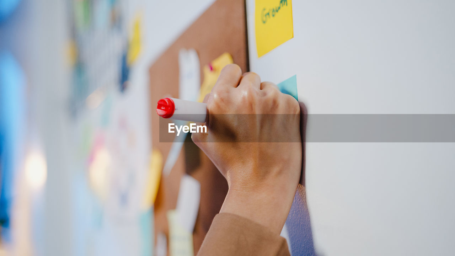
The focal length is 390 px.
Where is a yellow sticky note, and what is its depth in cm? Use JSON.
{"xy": [153, 179], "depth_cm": 55.4}
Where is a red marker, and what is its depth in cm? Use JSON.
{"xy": [182, 110], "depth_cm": 29.4}
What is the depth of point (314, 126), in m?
0.307
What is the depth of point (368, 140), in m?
0.275
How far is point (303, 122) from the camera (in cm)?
31.6
